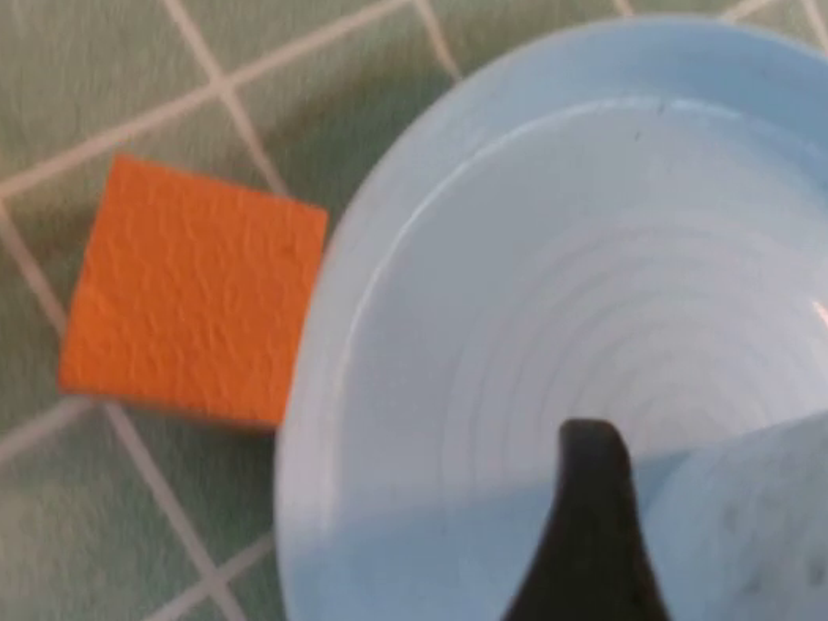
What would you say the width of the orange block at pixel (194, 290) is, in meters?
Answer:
Around 0.035 m
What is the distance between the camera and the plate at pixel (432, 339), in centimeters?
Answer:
Around 19.9 cm
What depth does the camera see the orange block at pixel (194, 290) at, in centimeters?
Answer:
Around 15.5 cm
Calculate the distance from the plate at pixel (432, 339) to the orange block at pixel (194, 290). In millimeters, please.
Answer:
Around 59 mm
